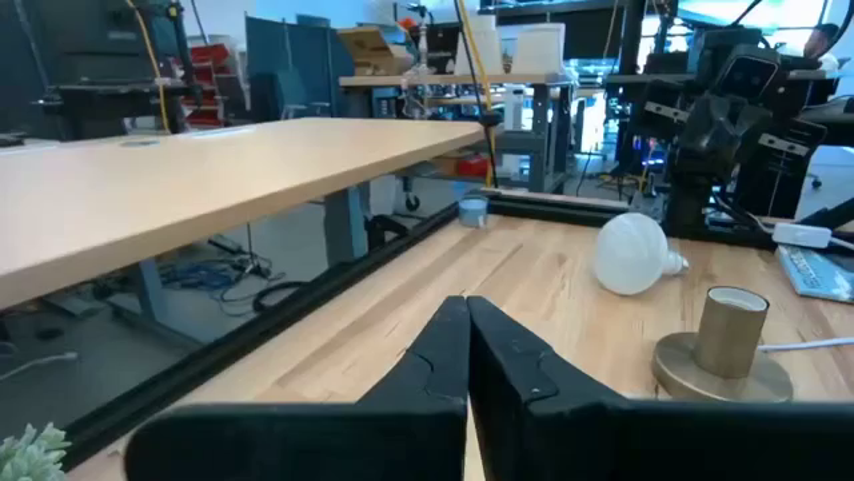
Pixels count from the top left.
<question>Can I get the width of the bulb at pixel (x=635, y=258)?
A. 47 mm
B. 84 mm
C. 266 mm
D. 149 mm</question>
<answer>B</answer>
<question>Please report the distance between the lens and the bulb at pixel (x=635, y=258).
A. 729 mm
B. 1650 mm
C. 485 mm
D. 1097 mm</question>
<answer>C</answer>
